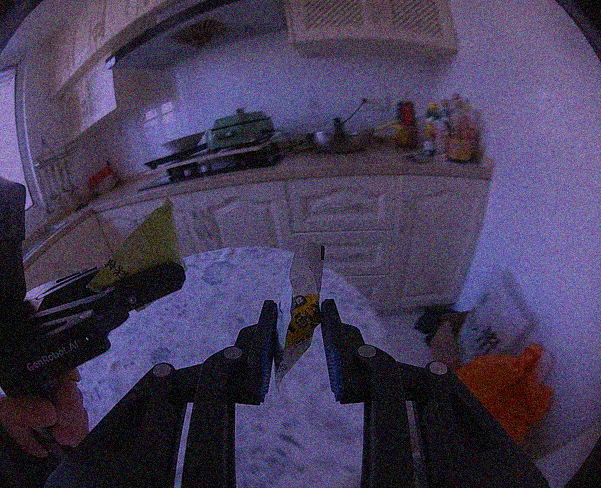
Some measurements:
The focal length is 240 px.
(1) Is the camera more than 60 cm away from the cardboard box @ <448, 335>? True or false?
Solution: true
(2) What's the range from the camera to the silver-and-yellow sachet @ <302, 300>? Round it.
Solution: roughly 10 cm
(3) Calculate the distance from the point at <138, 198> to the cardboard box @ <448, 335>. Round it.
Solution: roughly 152 cm
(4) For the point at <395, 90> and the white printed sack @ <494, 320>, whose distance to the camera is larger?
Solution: the point at <395, 90>
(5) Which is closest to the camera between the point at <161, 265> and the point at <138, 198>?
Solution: the point at <161, 265>
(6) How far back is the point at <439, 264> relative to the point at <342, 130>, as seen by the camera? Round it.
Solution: roughly 16 cm
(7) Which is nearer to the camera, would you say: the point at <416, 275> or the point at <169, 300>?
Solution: the point at <169, 300>
